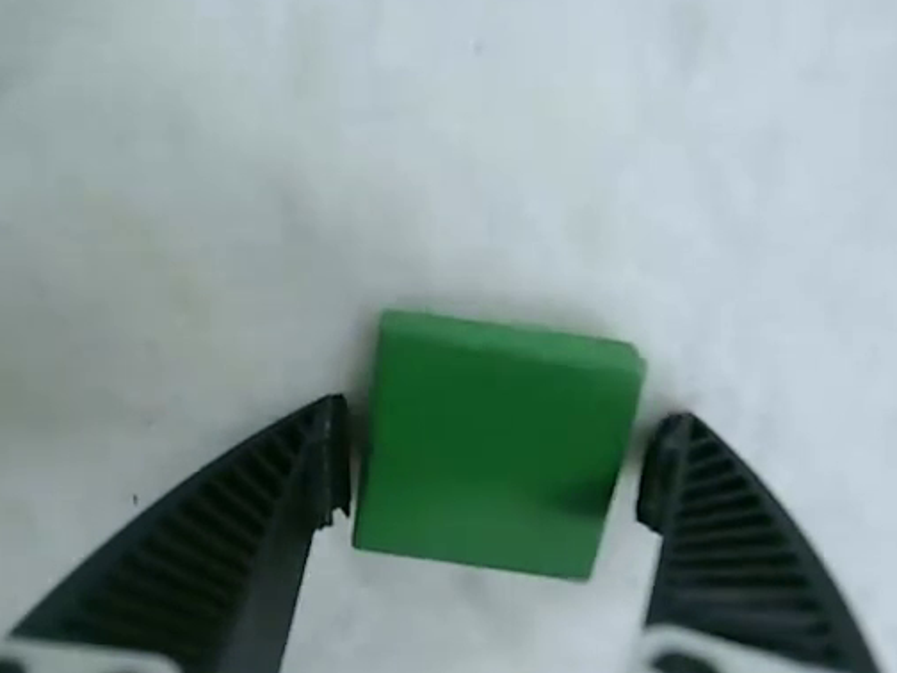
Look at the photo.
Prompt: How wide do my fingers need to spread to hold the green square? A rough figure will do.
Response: Best guess: 36 millimetres.

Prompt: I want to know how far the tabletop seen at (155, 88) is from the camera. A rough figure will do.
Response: Somewhere near 107 millimetres.

